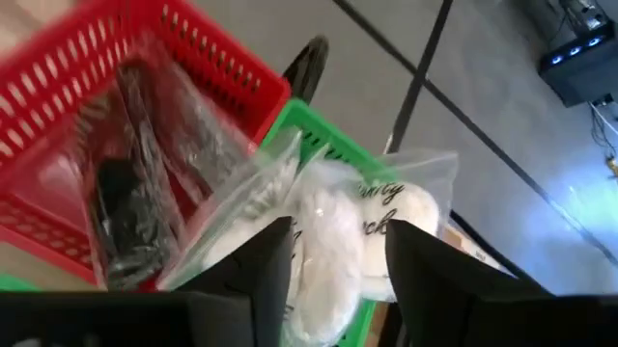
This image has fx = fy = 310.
**How far does the camera sit from the red basket at (x=193, y=48)?
A) 21 cm B) 33 cm C) 53 cm**
A

**Checking: how far is the surface at (x=456, y=53) from my camera right now?
A) 208 cm B) 312 cm**
A

**What's the distance to the surface at (x=500, y=82) from the camera position?
A) 229 cm B) 108 cm C) 24 cm D) 51 cm**
A

**Please tell me the depth of the surface at (x=312, y=310) as seen from the camera.
A) 25 cm B) 14 cm**
B

**Is the surface at (x=109, y=105) more distant from the camera than 40 cm?
A) Yes B) No**
B

**What's the distance to the surface at (x=384, y=329) from the camera position?
A) 39 cm B) 26 cm C) 18 cm D) 57 cm**
B

